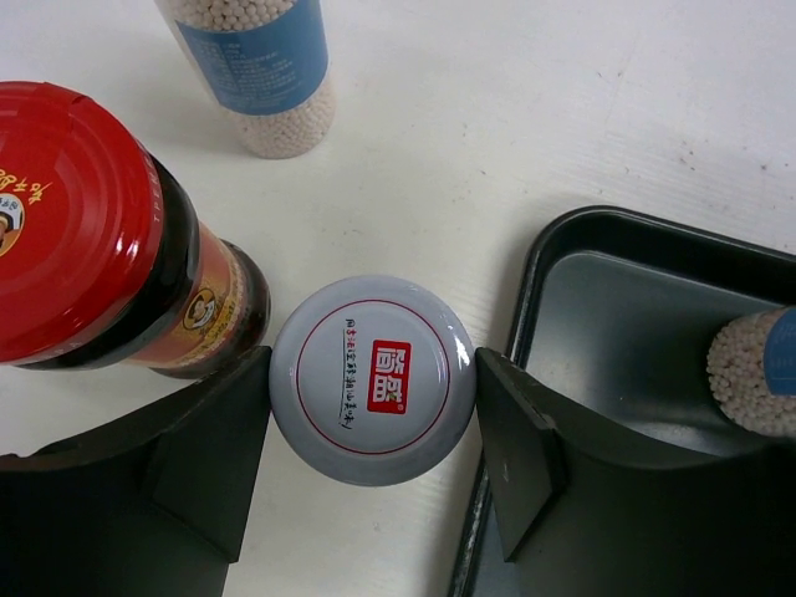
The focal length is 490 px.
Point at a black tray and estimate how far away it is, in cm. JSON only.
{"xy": [628, 292], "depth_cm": 24.5}
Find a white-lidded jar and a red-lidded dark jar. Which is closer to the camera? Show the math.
White-lidded jar: pixel (374, 367), depth ~ 13.5 cm
Red-lidded dark jar: pixel (115, 276), depth ~ 10.7 cm
Compare the depths: 10.7 < 13.5
Closer to the camera: red-lidded dark jar
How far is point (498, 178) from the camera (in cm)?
25.4
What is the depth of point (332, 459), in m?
0.134
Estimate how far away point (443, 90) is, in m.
0.262
